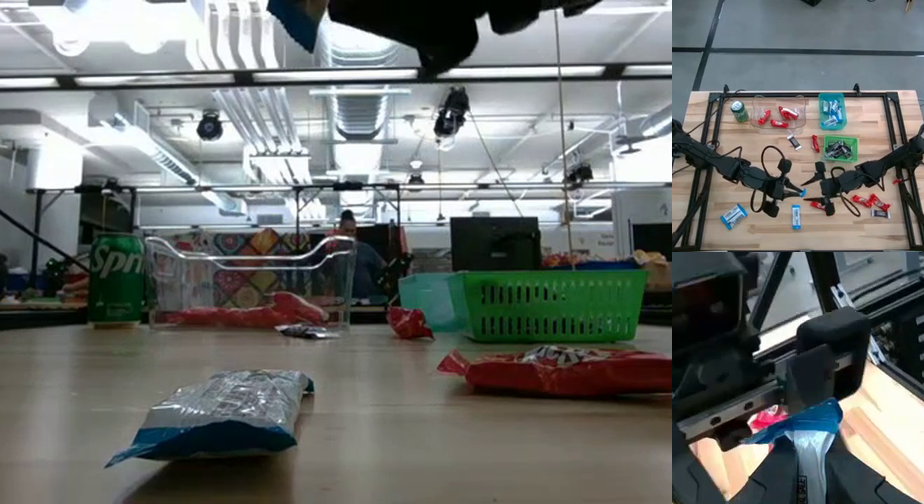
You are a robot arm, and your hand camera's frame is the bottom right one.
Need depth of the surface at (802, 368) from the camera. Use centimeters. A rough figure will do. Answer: I'd say 16 centimeters.
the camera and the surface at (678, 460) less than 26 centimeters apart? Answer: Yes.
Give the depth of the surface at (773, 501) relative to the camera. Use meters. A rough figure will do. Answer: Close to 0.06 meters.
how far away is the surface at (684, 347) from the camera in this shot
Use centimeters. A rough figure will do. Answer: The depth is 16 centimeters.
